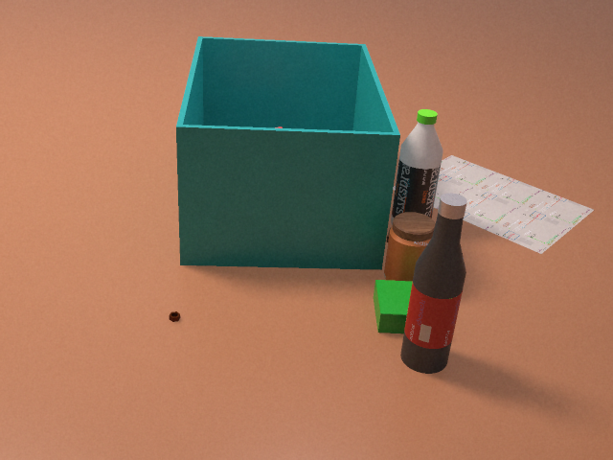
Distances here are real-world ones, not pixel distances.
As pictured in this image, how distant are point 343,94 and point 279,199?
1.351 ft

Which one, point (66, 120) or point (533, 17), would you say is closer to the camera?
point (66, 120)

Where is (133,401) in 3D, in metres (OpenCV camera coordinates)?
(-0.199, 0.196, 0.856)

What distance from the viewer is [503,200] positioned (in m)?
1.334

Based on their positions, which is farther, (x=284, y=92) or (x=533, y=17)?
(x=533, y=17)

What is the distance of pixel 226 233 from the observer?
1073mm

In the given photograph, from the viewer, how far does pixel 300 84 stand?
137.2 centimetres

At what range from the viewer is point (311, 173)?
40.54 inches

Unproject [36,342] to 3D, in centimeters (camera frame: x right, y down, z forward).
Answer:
(-33.7, 14.1, 93.2)

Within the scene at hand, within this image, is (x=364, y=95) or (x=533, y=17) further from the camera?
(x=533, y=17)

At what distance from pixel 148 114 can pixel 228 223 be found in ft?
1.955

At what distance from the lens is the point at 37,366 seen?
89.5 cm

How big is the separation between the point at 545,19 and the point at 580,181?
3.953 feet

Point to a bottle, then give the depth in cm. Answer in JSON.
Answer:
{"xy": [419, 168], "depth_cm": 115.7}

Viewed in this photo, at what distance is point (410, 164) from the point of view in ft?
3.805

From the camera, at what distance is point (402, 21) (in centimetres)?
230.9

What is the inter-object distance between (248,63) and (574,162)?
67.8 cm

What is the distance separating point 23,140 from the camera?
142.3 cm
